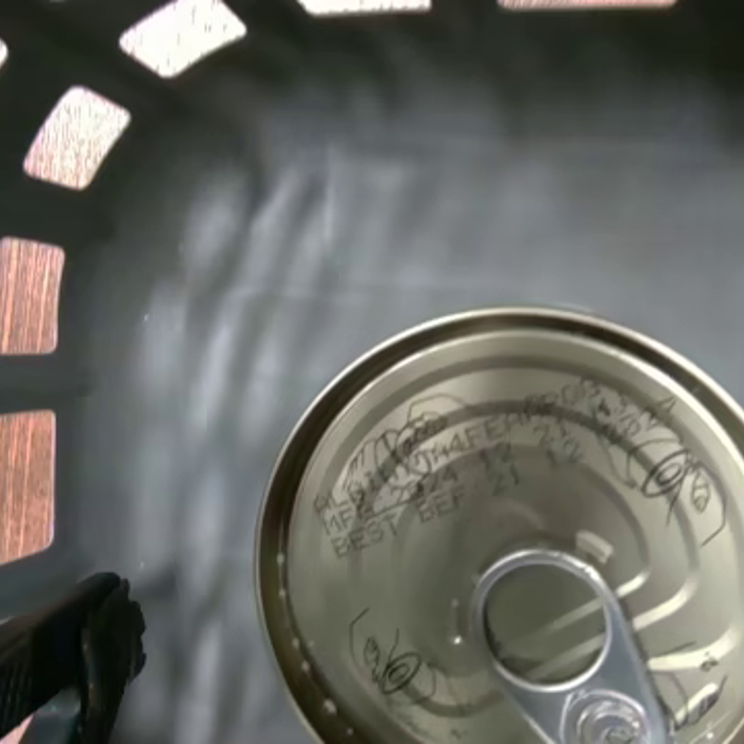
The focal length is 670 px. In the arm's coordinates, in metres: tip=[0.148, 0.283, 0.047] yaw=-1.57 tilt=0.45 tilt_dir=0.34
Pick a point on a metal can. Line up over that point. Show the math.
Metal can: pixel (519, 432)
Where the gripper would land: (465, 611)
Error right in the image ≈ 0.007 m
Error up in the image ≈ 0.026 m
Image right, in the arm's axes = (cos(yaw), sin(yaw)) = (cos(-1.57), sin(-1.57)) = (0.001, -1.000)
Image up, in the arm's axes = (-sin(yaw), cos(yaw)) = (1.000, 0.001)
Move = error right · image right + error up · image up = 0.007 · (0.001, -1.000) + 0.026 · (1.000, 0.001) = (0.026, -0.007) m
Target = tip + move = (0.148, 0.283) + (0.026, -0.007) = (0.174, 0.276) m
Distance to move = √(0.026² + (-0.007)²) = 0.027 m
Lined up to begin with (within 0.02 m)? 0.027 ≥ 0.02, so no
